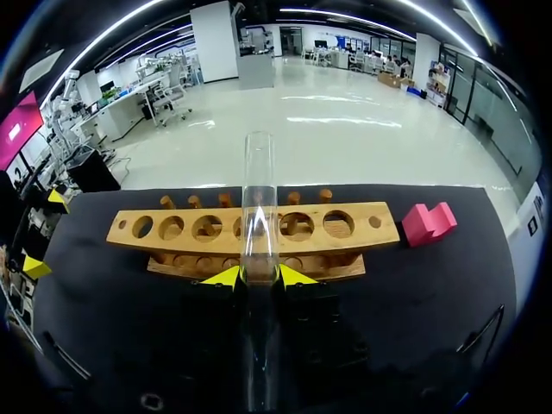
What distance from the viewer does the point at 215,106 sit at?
8.618 ft

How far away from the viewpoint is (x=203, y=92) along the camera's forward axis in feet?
11.031

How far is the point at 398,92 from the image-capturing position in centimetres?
326.7

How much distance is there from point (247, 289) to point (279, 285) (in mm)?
18

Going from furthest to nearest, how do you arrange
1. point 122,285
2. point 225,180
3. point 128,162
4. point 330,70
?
point 330,70
point 128,162
point 225,180
point 122,285

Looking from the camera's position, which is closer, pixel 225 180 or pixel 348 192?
pixel 348 192

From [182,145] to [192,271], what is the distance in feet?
6.801

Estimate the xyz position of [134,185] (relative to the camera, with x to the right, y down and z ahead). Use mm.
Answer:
(-1330, -165, 1516)

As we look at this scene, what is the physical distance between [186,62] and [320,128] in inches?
173.00

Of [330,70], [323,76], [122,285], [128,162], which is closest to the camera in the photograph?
[122,285]

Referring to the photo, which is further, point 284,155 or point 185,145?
point 185,145

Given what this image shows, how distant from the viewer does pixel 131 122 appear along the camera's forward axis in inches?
104.86

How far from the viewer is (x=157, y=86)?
2.316 meters

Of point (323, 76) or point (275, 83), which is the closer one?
point (275, 83)

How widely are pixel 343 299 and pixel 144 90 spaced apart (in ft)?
11.305

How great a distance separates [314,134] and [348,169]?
630mm

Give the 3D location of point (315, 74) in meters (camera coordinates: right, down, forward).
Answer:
(1.286, -3.257, 3.741)

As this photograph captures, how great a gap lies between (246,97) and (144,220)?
128.25 inches

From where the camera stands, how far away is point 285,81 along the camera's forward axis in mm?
3318

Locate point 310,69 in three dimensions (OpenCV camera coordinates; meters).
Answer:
(1.320, -3.809, 4.145)

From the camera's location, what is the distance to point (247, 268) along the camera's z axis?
0.334 ft

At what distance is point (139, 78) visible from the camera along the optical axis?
9.093ft

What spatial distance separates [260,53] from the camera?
2693mm
